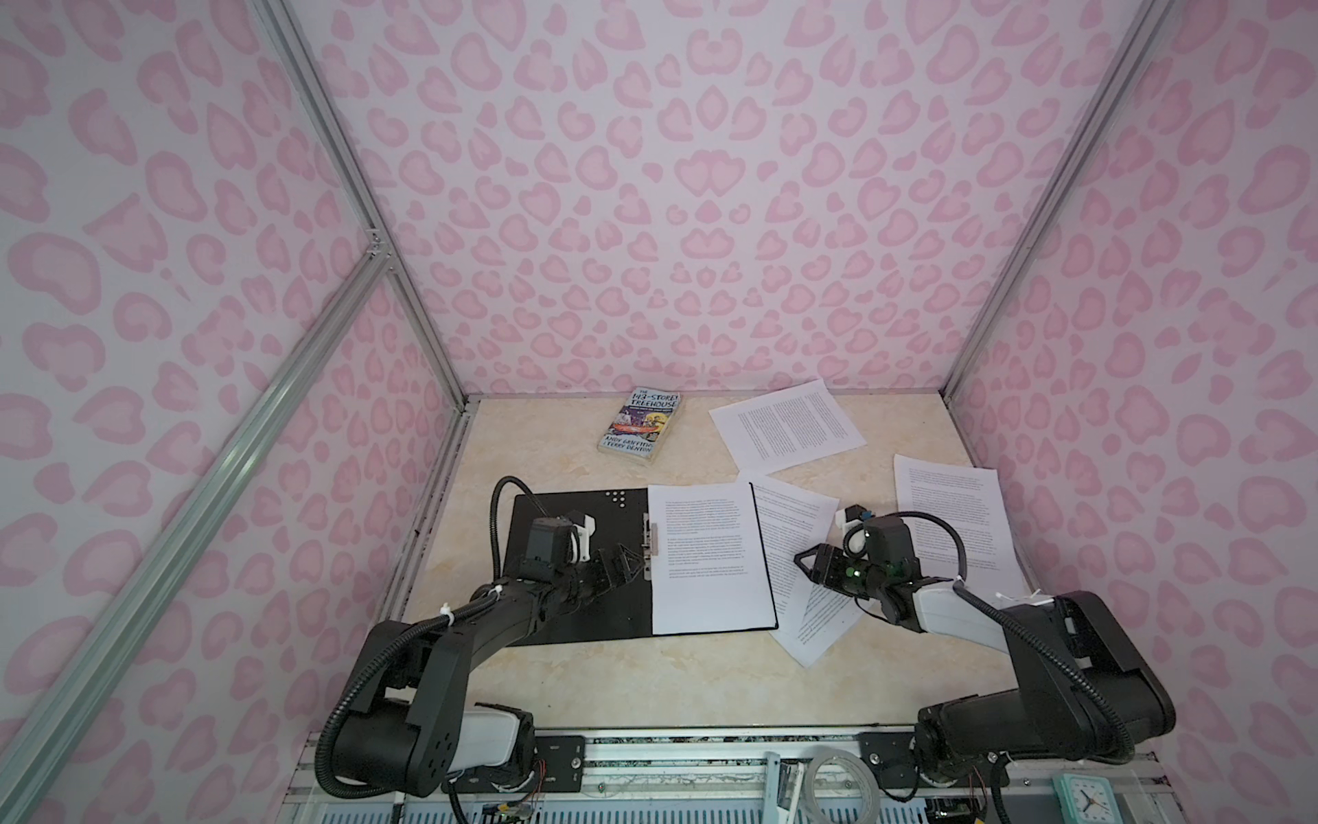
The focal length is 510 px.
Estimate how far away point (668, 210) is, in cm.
94.0
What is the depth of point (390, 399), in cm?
100.8
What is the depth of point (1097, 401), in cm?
85.1
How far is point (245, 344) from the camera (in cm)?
67.7
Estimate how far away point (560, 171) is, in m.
0.89
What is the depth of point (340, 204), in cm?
85.8
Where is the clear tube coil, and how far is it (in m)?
(869, 811), 0.672 m
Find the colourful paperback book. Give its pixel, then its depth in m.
(637, 428), 1.133 m
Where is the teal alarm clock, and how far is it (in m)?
(1082, 798), 0.698 m
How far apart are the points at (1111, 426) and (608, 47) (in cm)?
97.9
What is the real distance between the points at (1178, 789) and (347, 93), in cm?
158.0
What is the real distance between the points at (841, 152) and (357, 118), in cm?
78.9
